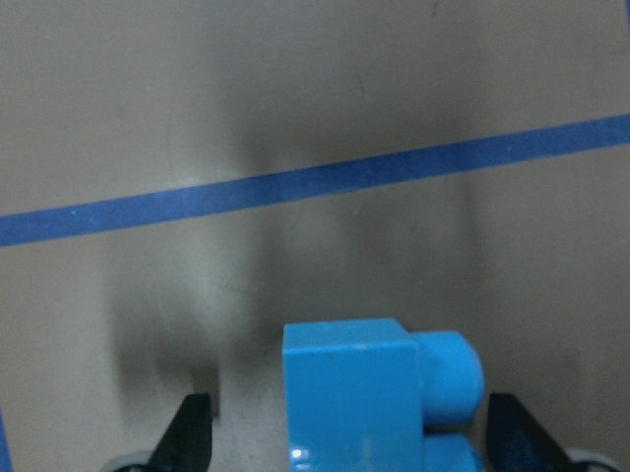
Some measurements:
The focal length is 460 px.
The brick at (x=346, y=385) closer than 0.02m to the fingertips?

nope

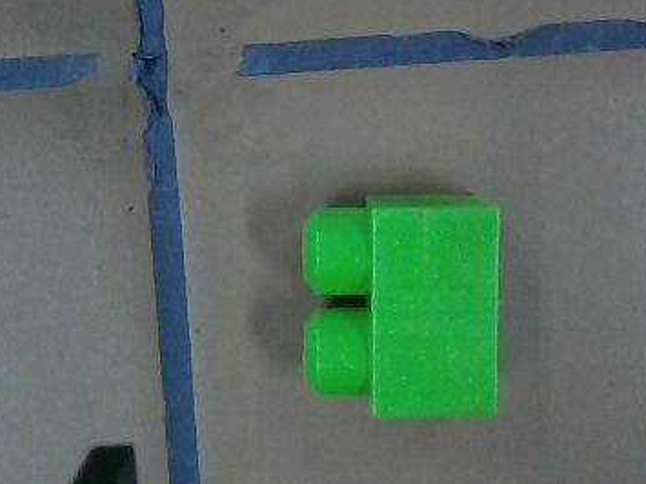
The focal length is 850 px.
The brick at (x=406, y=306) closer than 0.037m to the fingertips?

nope

